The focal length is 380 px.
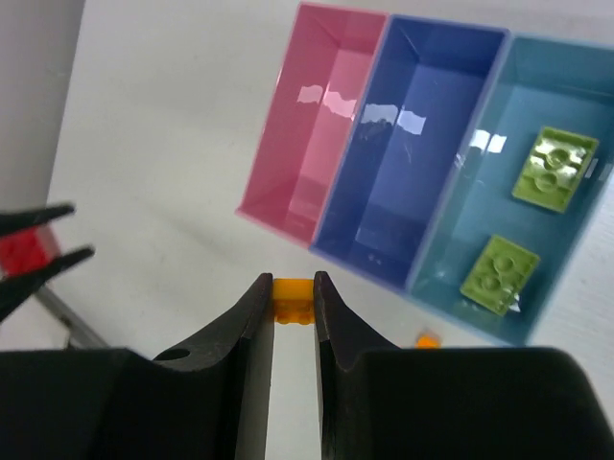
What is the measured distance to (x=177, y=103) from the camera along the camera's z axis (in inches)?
17.40

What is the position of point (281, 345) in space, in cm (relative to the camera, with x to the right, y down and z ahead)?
(-2.7, 11.3, 37.8)

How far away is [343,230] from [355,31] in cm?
15.3

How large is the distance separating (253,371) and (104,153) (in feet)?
1.741

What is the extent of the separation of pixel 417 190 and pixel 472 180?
0.042 meters

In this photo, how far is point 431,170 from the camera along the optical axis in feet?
0.976

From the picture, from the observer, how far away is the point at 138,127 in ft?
1.566

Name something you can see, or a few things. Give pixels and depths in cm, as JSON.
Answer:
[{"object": "pink bin", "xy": [317, 125], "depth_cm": 34.7}, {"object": "blue bin", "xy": [413, 144], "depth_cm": 30.4}, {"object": "small orange brick", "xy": [293, 295], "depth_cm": 13.1}, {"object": "teal bin", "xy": [537, 86], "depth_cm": 25.8}, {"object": "red brick", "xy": [24, 251], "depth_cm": 16.3}]

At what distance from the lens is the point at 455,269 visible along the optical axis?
0.953 ft

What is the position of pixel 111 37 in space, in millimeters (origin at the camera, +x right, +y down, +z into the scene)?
(-263, -260, 500)

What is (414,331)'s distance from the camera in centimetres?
31.1

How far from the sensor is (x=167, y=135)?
17.77 inches

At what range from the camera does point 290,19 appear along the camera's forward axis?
36.1 cm

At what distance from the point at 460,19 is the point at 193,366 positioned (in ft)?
1.050

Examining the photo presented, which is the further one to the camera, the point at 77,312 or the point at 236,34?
the point at 77,312

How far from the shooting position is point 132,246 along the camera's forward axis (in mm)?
490

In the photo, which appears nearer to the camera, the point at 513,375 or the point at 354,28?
the point at 513,375

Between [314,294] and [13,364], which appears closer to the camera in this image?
[13,364]
